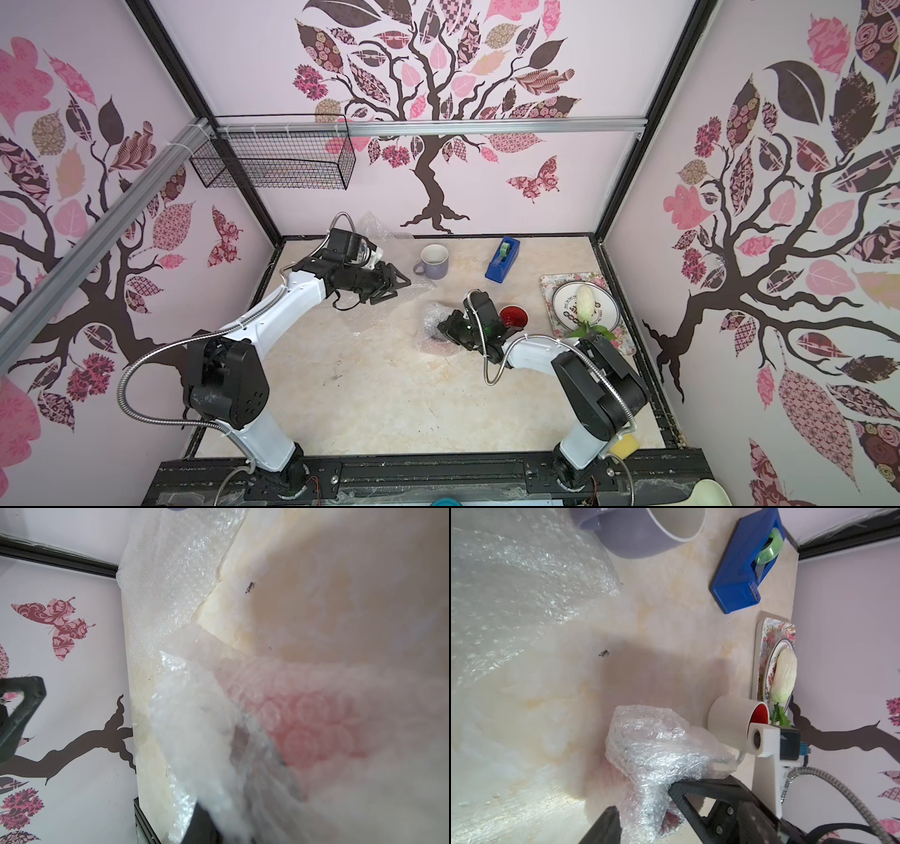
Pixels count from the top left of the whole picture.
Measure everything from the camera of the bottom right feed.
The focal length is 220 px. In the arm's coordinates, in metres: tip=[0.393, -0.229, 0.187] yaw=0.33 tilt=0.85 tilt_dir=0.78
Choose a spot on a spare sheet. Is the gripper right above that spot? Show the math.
Spare sheet: at (459, 607)
Where the gripper would land: (548, 734)
Offset right in the image ≈ -0.052 m
Offset up in the image ≈ 0.101 m
Image right, in the arm's axes = (cos(yaw), sin(yaw)) = (cos(0.33), sin(0.33)) = (0.946, 0.324)
Image up, in the arm's axes = (-sin(yaw), cos(yaw)) = (-0.324, 0.946)
Move = offset right * image right + offset up * image up = -0.052 * (0.946, 0.324) + 0.101 * (-0.324, 0.946) = (-0.082, 0.079) m
Goal = tip + move = (0.393, -0.229) + (-0.082, 0.079) = (0.311, -0.150) m
Length of the move = sqrt((-0.082)^2 + 0.079^2) = 0.114 m
Lined up (within 0.02 m)? 0.114 >= 0.02, so no
